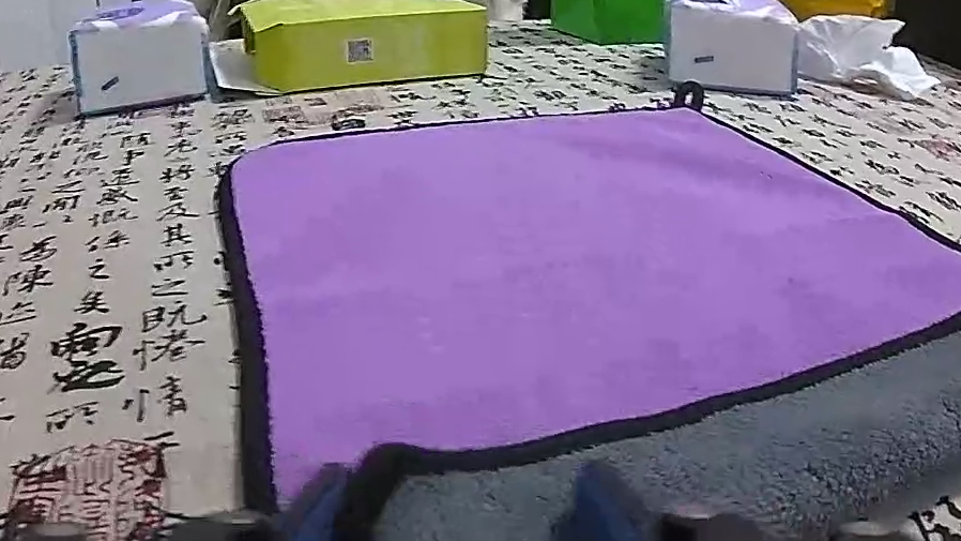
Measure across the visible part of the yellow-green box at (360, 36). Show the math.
Actual size ≈ 17.8 cm
Edges: (246, 47), (487, 25)
Size in the image = sqrt((487 - 246)^2 + (47 - 25)^2) = 242 px
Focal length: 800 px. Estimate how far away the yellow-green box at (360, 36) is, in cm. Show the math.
Distance = focal length * actual size / size in the image = 800 * 17.8 / 242 = 58.8 cm
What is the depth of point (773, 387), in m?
0.21
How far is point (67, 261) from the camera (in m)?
0.30
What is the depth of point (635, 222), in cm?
32.2
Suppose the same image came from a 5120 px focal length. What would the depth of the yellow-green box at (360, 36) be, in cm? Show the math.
Distance = focal length * actual size / size in the image = 5120 * 17.8 / 242 = 376.6 cm
